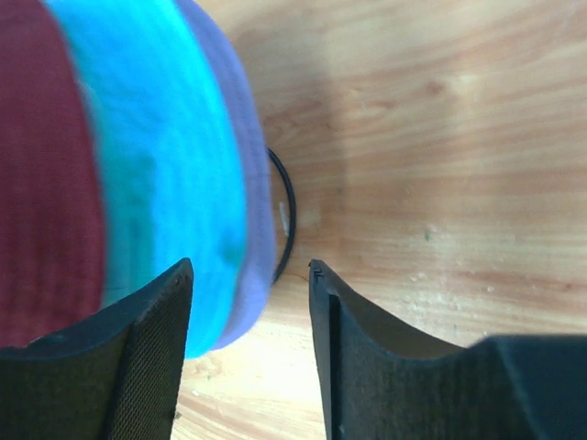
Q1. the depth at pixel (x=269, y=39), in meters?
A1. 0.318 meters

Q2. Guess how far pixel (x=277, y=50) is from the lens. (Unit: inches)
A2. 12.3 inches

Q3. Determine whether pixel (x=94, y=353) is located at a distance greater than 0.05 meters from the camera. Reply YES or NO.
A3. YES

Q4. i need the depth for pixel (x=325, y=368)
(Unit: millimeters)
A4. 107 millimeters

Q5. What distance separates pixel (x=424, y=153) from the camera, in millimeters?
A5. 241 millimeters

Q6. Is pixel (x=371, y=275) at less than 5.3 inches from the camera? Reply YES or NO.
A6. NO

